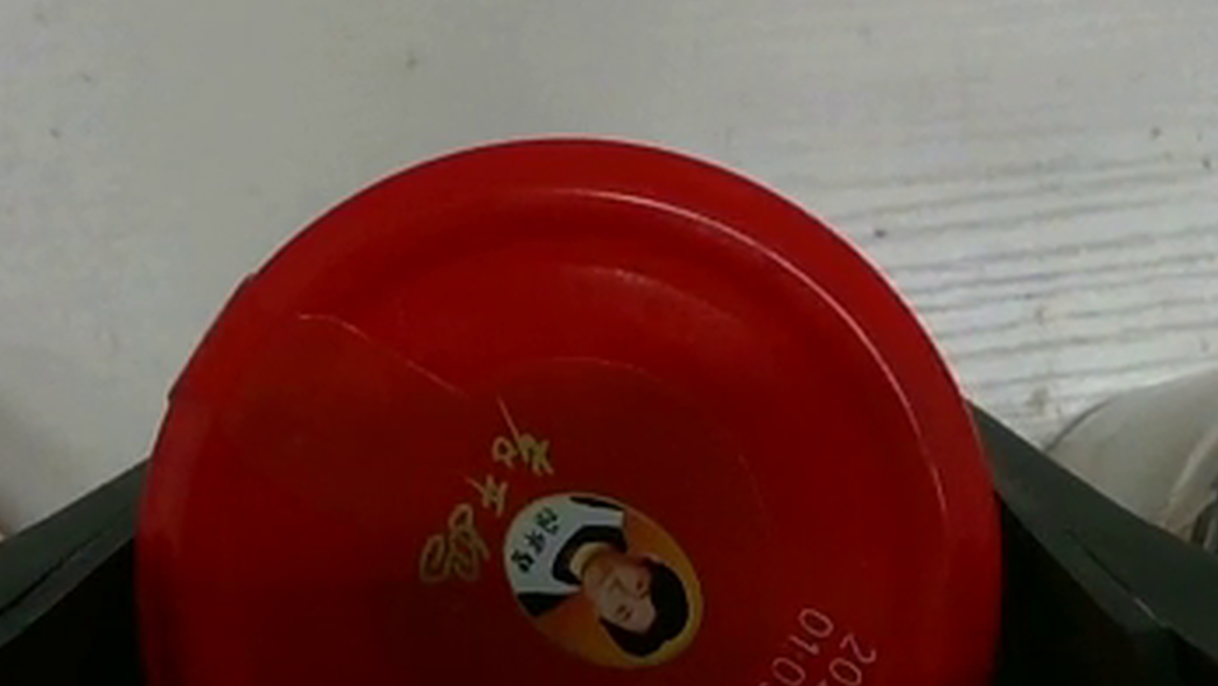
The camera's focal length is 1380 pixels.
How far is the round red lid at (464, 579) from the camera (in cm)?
10.3
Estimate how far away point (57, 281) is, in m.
0.262
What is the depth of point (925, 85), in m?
0.257
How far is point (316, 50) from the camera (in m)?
0.266
